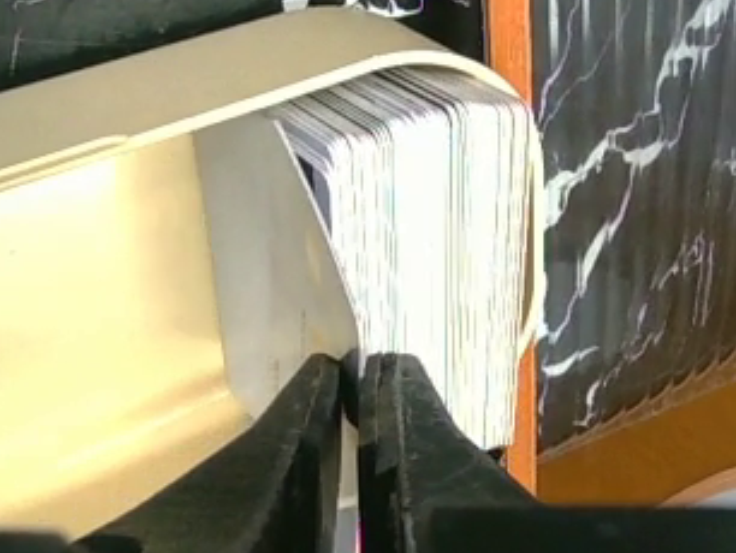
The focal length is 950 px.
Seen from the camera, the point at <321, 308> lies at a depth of 7.1 inches.
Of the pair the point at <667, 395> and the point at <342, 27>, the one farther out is the point at <667, 395>.
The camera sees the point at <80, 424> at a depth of 8.9 inches.
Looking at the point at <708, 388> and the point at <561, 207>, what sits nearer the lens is the point at <561, 207>.
